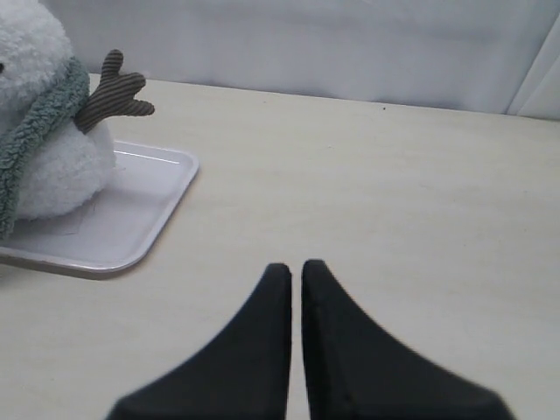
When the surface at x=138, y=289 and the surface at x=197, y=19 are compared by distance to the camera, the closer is the surface at x=138, y=289.
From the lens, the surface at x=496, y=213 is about 472 mm away.
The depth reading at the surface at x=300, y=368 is 307 mm.
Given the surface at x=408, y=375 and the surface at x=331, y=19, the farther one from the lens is the surface at x=331, y=19.
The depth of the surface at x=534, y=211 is 480 mm.
